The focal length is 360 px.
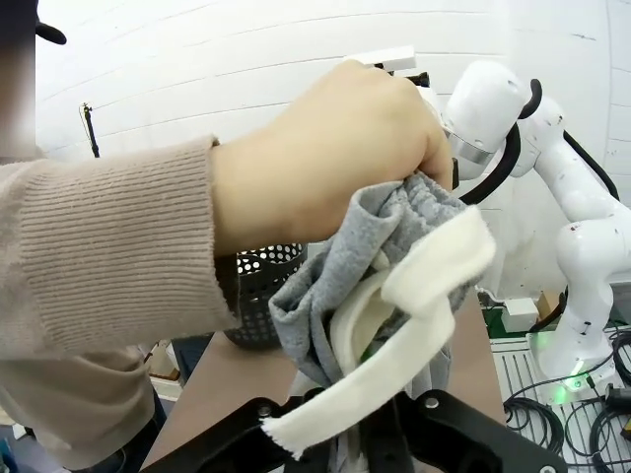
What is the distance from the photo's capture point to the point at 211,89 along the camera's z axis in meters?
1.59

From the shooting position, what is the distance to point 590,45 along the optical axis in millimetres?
1112

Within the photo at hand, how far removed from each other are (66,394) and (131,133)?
1.75m

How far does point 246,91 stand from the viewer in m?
1.57

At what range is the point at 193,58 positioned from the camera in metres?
1.53

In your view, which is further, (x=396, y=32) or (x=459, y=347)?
(x=396, y=32)

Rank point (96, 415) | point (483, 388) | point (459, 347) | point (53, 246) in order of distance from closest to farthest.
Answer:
point (53, 246)
point (96, 415)
point (483, 388)
point (459, 347)

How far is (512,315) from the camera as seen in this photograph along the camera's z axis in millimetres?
1481

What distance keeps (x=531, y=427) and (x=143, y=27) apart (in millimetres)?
2222

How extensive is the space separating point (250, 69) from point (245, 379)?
4.555 feet

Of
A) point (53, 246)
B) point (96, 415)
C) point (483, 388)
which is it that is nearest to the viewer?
point (53, 246)

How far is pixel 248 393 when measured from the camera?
0.60 m

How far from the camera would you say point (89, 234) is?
12.4cm

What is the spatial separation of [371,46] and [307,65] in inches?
11.68

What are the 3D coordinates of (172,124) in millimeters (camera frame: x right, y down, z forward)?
(-752, -620, 1724)

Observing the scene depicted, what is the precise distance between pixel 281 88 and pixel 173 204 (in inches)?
61.57

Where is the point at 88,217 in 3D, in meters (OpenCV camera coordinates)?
(-0.091, -0.010, 0.124)

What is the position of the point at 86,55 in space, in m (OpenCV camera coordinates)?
(-1.346, -1.099, 1.597)

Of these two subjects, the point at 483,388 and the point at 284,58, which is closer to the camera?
the point at 483,388

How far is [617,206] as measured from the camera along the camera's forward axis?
0.48 m

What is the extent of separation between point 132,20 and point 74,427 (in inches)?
74.47

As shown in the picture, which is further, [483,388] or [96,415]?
[483,388]

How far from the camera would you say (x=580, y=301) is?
1.731 feet
